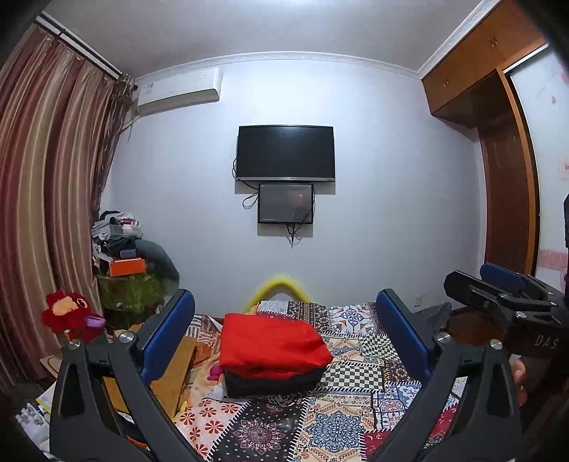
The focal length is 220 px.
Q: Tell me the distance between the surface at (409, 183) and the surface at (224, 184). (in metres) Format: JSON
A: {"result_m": 1.50}
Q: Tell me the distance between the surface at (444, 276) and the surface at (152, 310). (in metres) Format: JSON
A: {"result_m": 2.57}
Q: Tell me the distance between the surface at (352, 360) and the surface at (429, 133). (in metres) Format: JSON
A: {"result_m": 2.02}
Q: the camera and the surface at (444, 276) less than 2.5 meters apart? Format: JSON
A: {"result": true}
